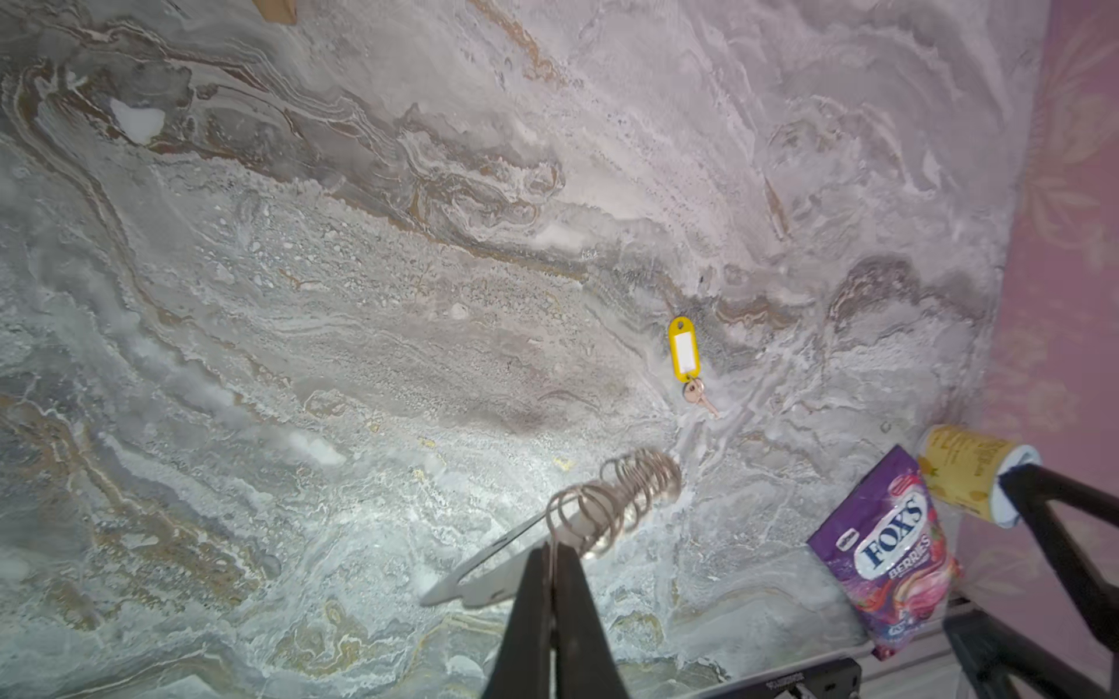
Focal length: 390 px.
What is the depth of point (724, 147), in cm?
29.8
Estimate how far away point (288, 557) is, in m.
0.238
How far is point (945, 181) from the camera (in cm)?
37.6
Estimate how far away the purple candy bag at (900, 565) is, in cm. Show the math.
Physical span: about 14.8 cm
Endpoints: (854, 488), (930, 616)
Span in the image = sqrt((930 - 854)^2 + (616 - 488)^2) = 149 px
Depth = focal length * physical span / span in the image = 390 * 14.8 / 149 = 38.7 cm
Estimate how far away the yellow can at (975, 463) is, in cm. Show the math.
Physical span: about 6.8 cm
Endpoints: (958, 505), (987, 435)
Span in the image = sqrt((987 - 958)^2 + (505 - 435)^2) = 76 px
Depth = focal length * physical span / span in the image = 390 * 6.8 / 76 = 34.9 cm
